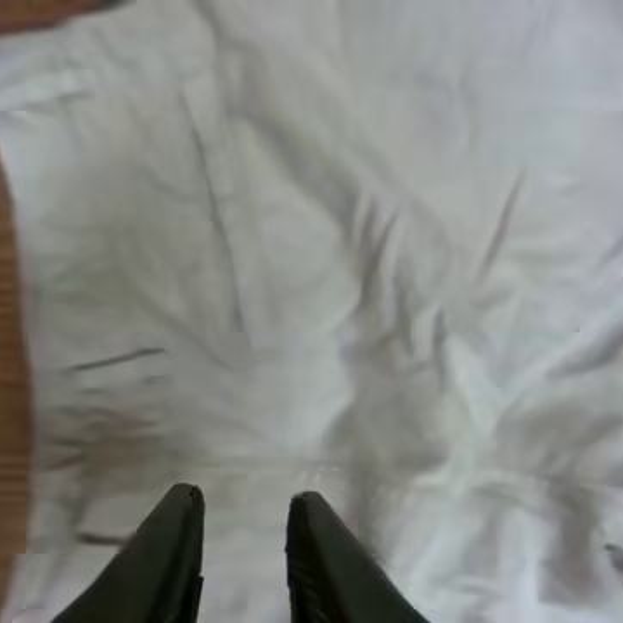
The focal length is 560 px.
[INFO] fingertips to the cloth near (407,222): 23.0 centimeters
